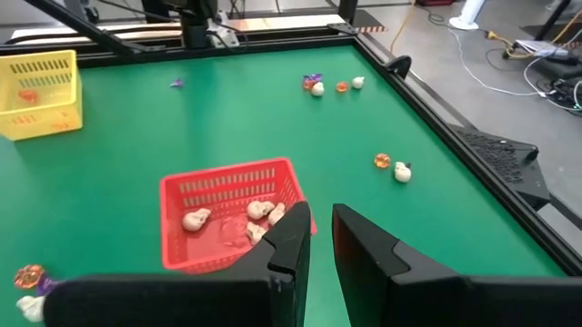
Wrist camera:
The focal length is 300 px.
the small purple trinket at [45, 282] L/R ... left
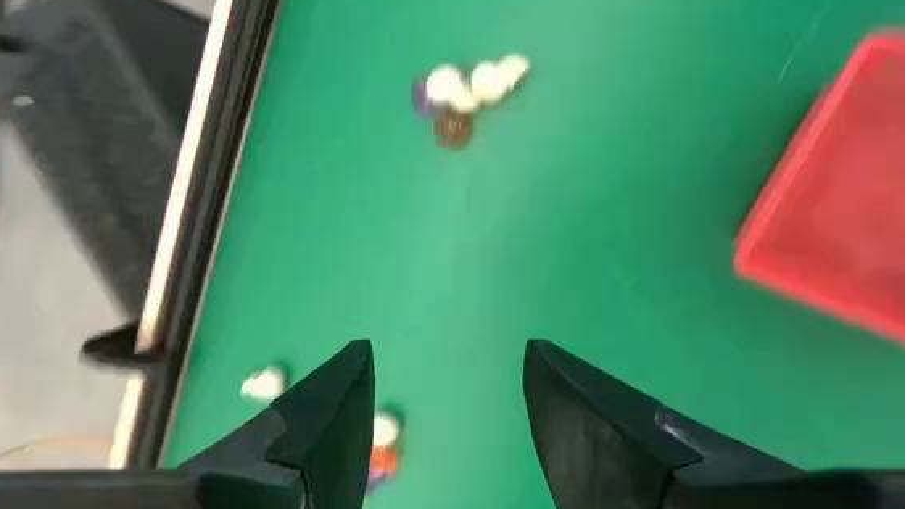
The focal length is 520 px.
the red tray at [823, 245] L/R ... right
